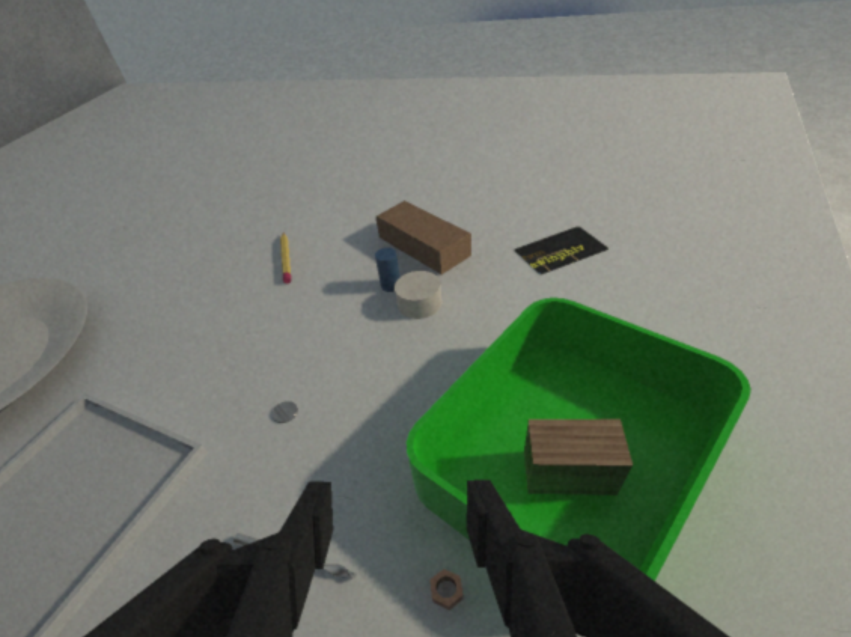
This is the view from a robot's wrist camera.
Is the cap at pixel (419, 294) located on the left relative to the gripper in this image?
No
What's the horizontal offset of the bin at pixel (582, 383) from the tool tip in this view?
Right: 15.4 cm
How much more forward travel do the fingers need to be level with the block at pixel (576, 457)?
Roughly 13.8 cm
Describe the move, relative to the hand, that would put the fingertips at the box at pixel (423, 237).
Right: 2.9 cm, then up: 12.2 cm, then forward: 38.3 cm
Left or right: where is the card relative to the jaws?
Right
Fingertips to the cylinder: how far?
Roughly 35.8 cm
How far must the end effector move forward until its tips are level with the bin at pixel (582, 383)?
Roughly 23.3 cm
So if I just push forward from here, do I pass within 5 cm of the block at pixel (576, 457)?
No
